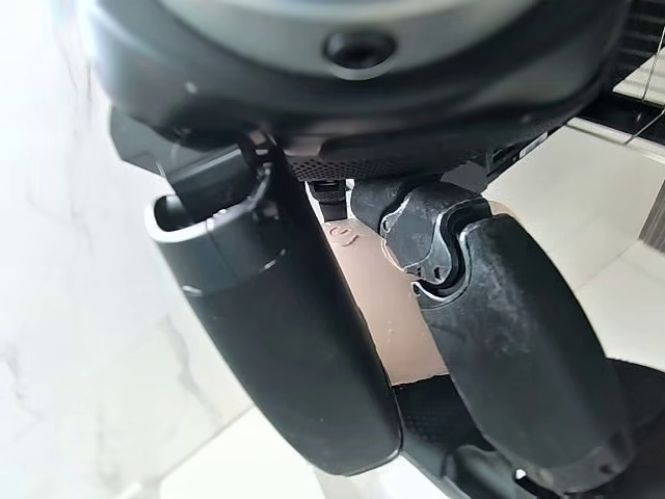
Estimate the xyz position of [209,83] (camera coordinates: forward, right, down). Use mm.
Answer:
(44, -17, -25)

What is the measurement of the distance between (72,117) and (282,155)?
495 mm

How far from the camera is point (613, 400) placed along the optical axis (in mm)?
69

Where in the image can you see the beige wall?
[389, 311]

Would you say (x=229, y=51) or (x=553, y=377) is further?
(x=553, y=377)

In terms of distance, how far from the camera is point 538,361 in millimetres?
70

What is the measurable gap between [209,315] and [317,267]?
0.02m

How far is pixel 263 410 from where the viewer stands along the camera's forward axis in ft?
0.23

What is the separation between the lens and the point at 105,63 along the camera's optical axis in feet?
0.14

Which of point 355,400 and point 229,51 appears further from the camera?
point 355,400

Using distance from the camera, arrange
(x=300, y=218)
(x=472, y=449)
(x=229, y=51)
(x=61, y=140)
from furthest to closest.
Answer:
(x=61, y=140), (x=472, y=449), (x=300, y=218), (x=229, y=51)

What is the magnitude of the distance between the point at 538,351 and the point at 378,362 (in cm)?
3.6

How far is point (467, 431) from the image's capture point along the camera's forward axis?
0.09 m

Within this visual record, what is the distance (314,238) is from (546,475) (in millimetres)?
79

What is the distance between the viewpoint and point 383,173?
3.04 inches

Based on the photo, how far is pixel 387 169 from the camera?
75mm

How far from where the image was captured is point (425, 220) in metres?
0.07

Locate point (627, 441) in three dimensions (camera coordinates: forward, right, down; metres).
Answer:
(0.069, 0.068, 0.042)
